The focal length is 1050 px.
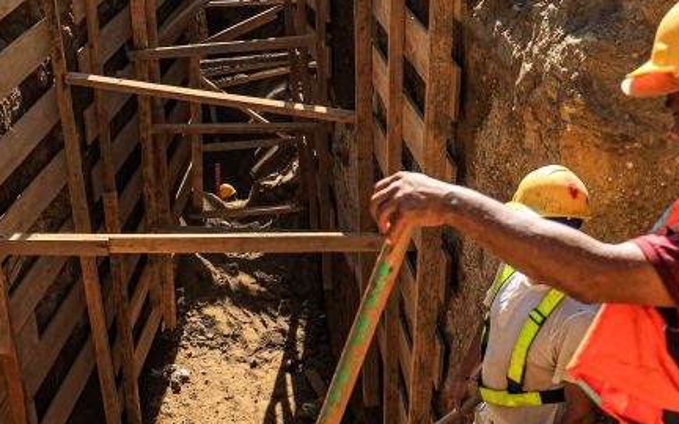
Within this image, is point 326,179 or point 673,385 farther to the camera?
point 326,179

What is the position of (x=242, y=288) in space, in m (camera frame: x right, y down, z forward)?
(-0.93, 0.72, 10.08)

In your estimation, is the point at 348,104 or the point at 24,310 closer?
the point at 24,310

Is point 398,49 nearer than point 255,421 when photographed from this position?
Yes

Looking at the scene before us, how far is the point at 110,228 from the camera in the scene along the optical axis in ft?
24.7

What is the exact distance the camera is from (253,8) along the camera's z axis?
37.9 feet

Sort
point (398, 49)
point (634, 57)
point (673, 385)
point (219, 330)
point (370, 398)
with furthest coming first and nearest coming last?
point (219, 330) → point (370, 398) → point (398, 49) → point (634, 57) → point (673, 385)

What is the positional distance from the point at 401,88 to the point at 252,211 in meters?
3.15

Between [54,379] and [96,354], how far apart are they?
0.35m

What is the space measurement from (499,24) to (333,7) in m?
5.11

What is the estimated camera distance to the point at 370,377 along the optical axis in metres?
8.03

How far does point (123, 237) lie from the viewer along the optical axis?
574 centimetres

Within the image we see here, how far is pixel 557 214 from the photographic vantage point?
3.44 m

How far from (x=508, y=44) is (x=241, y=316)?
5.21 metres

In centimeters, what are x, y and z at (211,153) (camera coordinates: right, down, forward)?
(-155, -71, 1257)

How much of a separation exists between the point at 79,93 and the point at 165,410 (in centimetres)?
258

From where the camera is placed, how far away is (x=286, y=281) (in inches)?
408

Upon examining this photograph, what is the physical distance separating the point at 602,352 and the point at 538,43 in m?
2.75

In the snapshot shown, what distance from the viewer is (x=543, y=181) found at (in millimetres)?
3472

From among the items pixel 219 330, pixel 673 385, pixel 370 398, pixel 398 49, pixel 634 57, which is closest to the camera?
pixel 673 385

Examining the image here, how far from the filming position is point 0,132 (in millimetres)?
6273

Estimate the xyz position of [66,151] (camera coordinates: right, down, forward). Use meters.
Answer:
(-1.84, -0.40, 6.93)

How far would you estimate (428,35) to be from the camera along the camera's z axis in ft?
17.9
